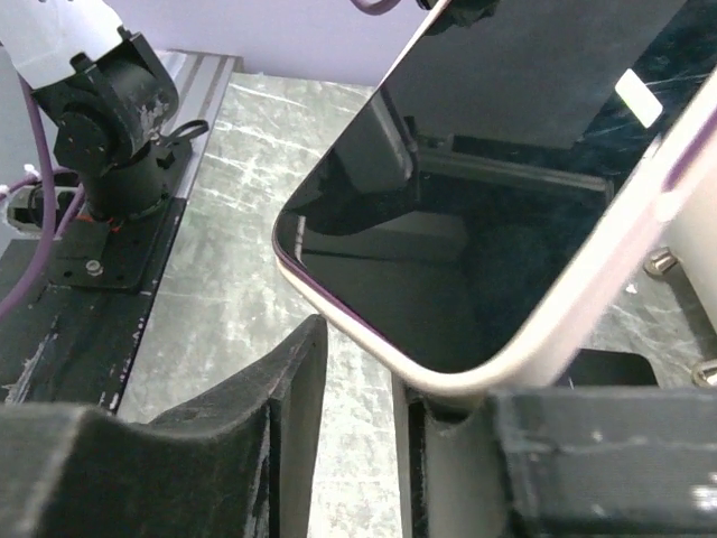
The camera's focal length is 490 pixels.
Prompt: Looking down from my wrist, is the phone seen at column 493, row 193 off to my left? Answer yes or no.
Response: no

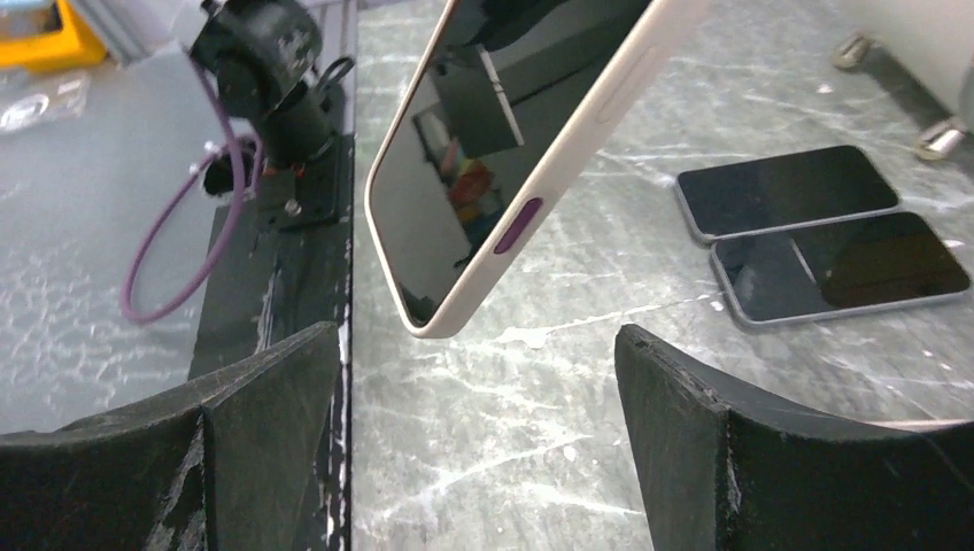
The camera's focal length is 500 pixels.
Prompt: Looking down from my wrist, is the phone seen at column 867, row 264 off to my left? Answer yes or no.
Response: no

